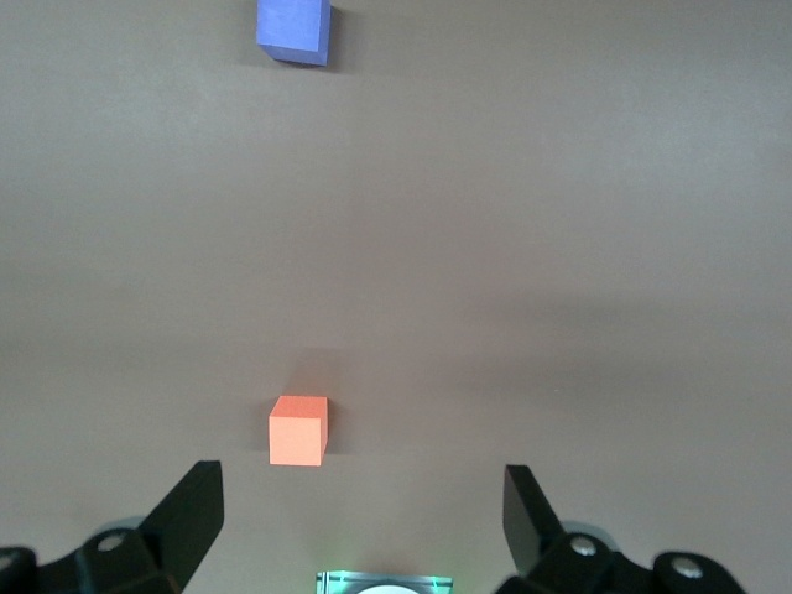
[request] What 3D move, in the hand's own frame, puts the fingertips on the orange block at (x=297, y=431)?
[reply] 10.5 centimetres left / 14.2 centimetres down / 38.9 centimetres forward
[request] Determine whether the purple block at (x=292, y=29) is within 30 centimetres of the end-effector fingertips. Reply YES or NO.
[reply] NO
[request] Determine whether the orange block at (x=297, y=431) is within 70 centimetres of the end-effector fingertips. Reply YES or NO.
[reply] YES
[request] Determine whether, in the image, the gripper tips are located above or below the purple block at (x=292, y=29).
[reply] below
